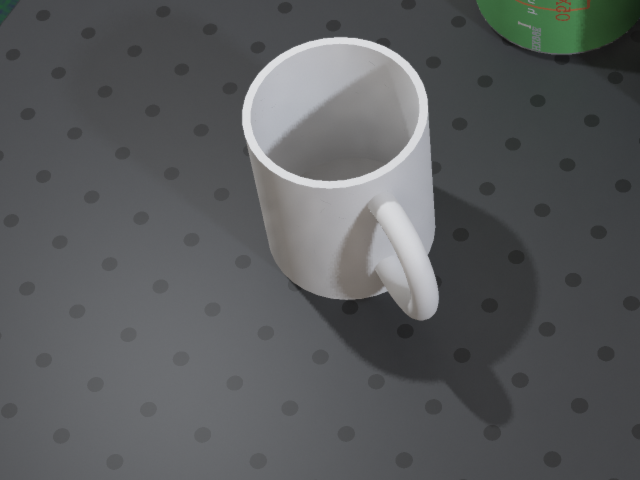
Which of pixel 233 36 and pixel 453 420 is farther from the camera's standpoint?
pixel 233 36

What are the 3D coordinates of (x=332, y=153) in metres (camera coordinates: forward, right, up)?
(0.681, 0.005, 0.035)

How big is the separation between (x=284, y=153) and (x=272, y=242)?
1.43 inches

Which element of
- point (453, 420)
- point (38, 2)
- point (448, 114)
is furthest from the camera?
point (38, 2)

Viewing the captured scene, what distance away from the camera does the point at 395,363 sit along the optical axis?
63.9 cm

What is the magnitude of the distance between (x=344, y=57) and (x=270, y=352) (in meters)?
0.12

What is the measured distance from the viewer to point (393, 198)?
0.60 metres

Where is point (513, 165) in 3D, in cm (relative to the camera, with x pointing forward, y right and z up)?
(68.1, 7.8, 3.0)

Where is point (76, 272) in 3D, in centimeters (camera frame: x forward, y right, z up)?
(67.3, -9.7, -1.3)

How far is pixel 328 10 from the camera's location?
0.73 meters

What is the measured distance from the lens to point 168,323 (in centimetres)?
65.7

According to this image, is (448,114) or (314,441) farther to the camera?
(448,114)

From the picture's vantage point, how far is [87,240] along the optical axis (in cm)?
68.1

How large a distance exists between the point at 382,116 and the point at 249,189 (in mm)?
68

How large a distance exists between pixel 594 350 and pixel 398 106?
11.7 centimetres

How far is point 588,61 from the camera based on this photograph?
705mm

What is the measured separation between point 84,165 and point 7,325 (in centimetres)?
7.8

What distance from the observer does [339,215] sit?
60.4 cm

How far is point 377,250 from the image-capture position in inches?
24.75

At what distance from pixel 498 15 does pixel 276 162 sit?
4.66 inches

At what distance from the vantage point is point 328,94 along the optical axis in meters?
0.65

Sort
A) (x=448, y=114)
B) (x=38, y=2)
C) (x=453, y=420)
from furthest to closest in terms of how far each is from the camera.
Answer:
(x=38, y=2)
(x=448, y=114)
(x=453, y=420)

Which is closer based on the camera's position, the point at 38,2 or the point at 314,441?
the point at 314,441
